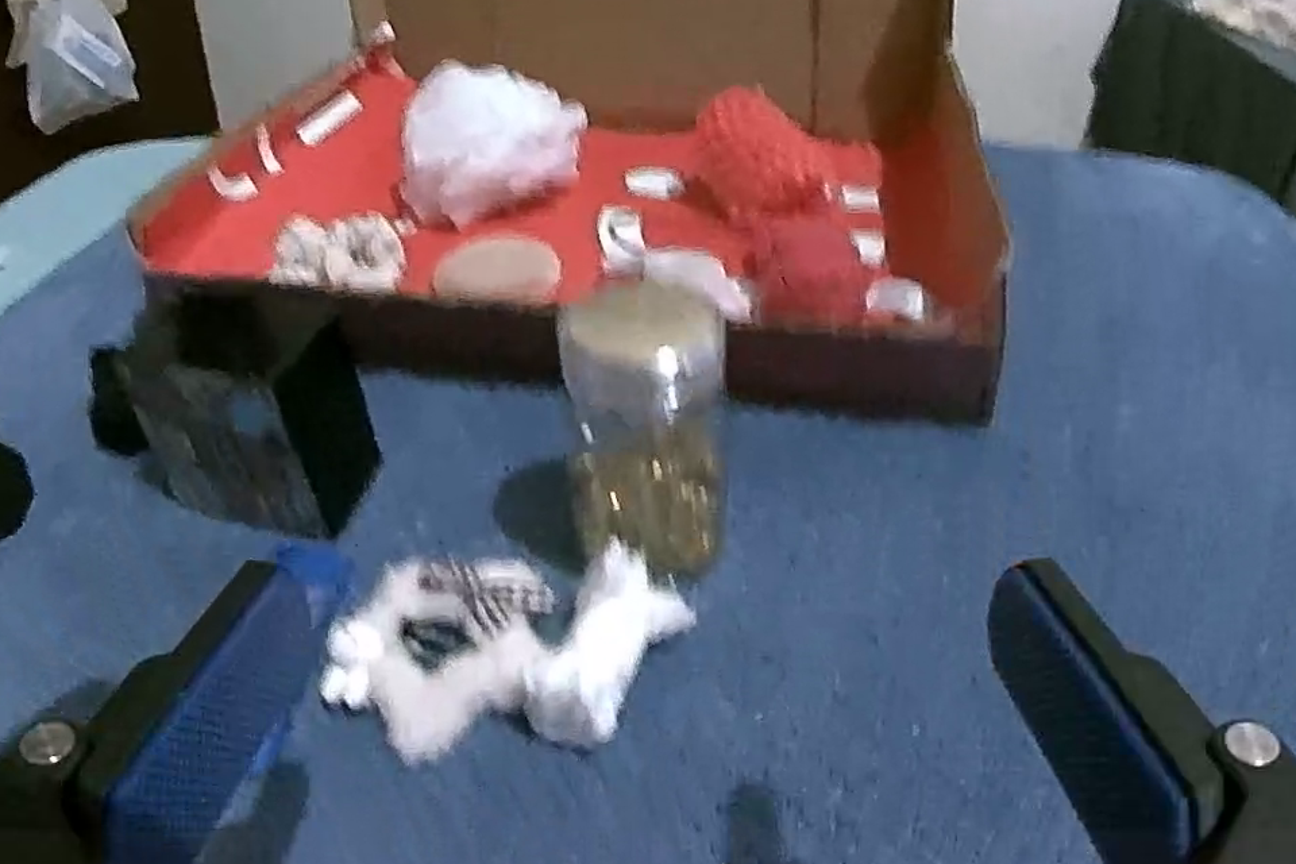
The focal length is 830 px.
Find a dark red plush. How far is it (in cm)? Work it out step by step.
Position in the image: (760, 165)
Endpoints: (718, 206), (792, 120)
Apparent span = sqrt((792 - 718)^2 + (206 - 120)^2) = 113 px
Physical span: about 5.5 cm
Distance from the camera = focal length * physical span / apparent span = 830 * 5.5 / 113 = 40.4 cm
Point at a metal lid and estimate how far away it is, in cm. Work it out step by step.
Position in the image: (640, 347)
Endpoints: (560, 351), (724, 351)
Apparent span = 724 - 560 = 164 px
Physical span: about 3.8 cm
Distance from the camera = focal length * physical span / apparent span = 830 * 3.8 / 164 = 19.2 cm
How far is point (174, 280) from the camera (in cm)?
31.2
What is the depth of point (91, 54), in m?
1.12
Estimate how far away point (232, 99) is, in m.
1.65
